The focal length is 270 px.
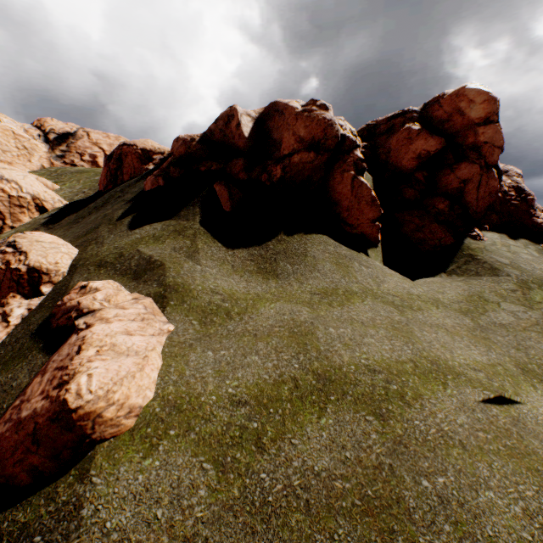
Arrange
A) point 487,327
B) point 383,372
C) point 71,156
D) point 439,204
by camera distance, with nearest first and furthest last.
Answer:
point 383,372, point 487,327, point 439,204, point 71,156

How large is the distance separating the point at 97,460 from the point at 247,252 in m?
6.83

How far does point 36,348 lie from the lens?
641 cm

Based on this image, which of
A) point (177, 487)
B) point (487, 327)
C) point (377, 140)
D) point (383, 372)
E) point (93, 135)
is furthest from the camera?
point (93, 135)

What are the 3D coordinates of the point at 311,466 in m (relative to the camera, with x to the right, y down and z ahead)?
(0.66, 3.20, 4.46)

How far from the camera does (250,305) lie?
7664 mm

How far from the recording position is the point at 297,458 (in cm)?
454

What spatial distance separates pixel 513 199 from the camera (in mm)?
17031

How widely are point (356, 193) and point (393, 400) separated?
885 centimetres

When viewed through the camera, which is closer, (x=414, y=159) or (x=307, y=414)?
(x=307, y=414)

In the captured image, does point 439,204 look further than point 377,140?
No

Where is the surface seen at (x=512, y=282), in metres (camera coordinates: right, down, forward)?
(10.31, 0.49, 11.59)

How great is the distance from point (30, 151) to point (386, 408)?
56.1m

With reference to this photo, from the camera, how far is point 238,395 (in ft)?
17.2

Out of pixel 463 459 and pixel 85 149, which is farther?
pixel 85 149

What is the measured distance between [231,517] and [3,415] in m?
4.57

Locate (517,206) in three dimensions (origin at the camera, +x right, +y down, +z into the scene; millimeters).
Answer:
(15252, -4030, 16859)

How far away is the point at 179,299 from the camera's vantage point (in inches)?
284

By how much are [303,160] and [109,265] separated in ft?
27.3

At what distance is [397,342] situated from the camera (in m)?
6.99

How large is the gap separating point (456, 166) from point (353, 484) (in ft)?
57.9

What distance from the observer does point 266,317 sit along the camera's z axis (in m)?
7.20

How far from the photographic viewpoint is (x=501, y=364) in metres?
7.49
